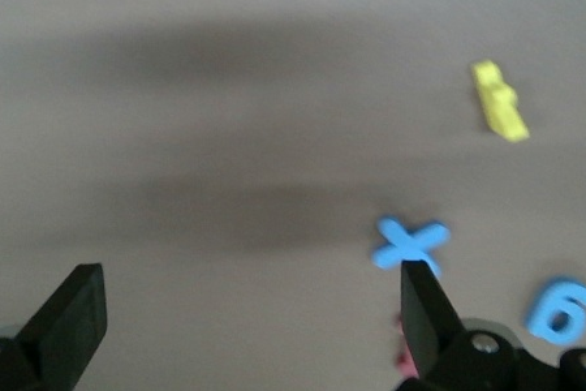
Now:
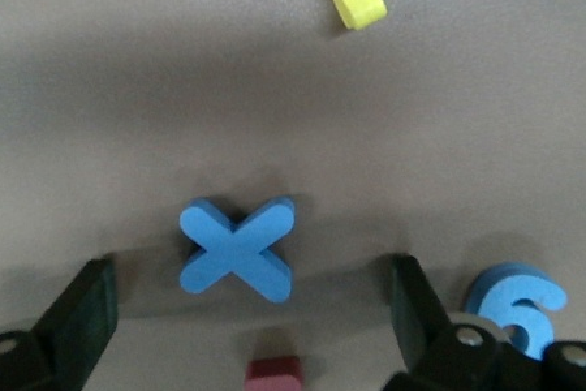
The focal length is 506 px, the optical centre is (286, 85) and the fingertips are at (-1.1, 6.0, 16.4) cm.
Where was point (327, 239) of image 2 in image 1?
[465, 250]
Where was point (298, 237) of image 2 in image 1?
[450, 246]
